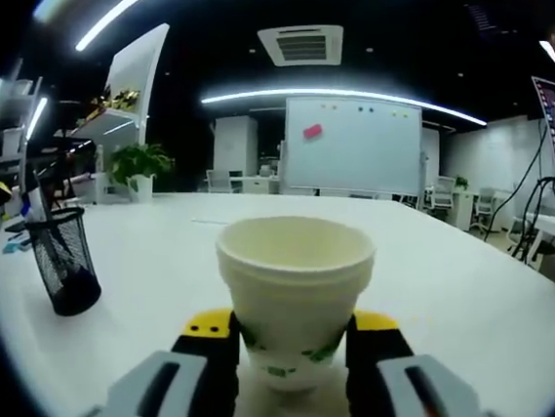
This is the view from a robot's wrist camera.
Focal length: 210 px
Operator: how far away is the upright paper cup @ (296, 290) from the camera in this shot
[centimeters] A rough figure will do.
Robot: About 6 centimeters
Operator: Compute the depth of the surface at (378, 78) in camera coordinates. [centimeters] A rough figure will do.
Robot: About 285 centimeters
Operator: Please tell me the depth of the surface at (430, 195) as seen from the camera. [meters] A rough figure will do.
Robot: About 2.77 meters
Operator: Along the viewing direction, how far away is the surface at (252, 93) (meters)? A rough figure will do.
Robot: About 3.83 meters
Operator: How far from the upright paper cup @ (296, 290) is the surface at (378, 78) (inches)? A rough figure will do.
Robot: About 161 inches
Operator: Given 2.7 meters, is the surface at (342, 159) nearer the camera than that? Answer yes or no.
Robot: Yes
